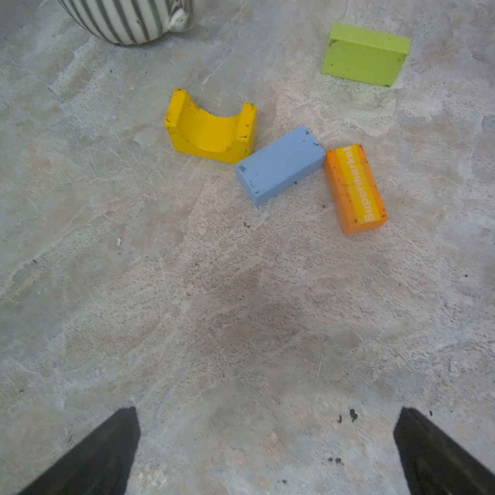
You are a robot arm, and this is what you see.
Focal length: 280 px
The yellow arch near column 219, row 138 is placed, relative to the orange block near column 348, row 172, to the left in this shot.
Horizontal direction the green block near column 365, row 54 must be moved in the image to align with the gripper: left.
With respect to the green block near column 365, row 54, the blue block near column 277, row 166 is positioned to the left in the frame.
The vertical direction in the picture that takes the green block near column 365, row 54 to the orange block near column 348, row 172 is down.
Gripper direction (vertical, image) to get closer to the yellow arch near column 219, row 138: up.
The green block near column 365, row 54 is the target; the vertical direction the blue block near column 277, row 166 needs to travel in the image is up.
